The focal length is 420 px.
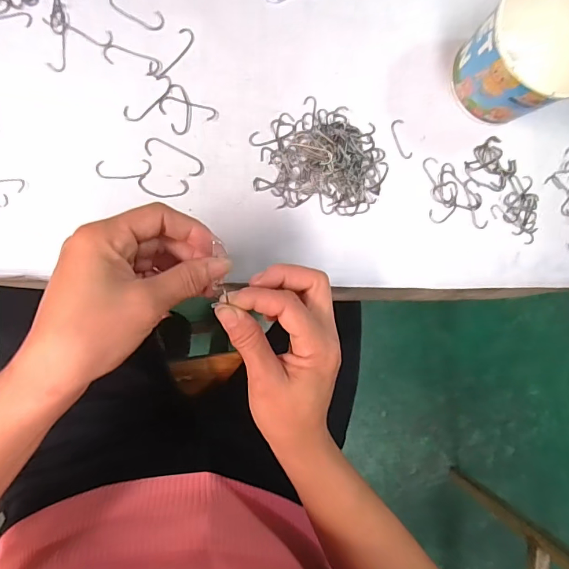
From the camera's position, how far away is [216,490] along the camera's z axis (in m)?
0.316

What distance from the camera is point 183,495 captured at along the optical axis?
30.9cm

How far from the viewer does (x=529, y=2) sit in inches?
14.02

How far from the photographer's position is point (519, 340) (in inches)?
48.80

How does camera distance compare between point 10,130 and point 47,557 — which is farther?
point 10,130

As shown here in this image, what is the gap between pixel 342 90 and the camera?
366 mm

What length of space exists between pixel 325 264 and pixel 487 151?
0.577ft

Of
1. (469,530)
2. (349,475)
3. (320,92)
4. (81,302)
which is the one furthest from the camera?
(469,530)

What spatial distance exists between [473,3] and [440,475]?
3.758 feet

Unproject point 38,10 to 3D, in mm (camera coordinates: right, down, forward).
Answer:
(-191, -212, 325)

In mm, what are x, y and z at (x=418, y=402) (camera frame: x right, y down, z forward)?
(367, 326, 1181)

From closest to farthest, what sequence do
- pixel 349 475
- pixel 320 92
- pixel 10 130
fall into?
pixel 349 475, pixel 10 130, pixel 320 92

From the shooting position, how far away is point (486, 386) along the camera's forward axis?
1215mm

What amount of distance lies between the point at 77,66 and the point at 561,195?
1.406 feet

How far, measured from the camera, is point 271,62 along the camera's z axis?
35.7 centimetres

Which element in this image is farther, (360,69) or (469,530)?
(469,530)

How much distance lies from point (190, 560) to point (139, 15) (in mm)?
409

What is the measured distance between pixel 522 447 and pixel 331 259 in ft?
3.841

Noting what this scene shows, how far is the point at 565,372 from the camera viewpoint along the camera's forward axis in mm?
1304

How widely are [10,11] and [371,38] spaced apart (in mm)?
288

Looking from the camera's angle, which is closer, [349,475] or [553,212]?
[349,475]

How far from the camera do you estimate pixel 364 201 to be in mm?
370

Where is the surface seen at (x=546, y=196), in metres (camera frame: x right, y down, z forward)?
(0.233, -0.078, 0.399)
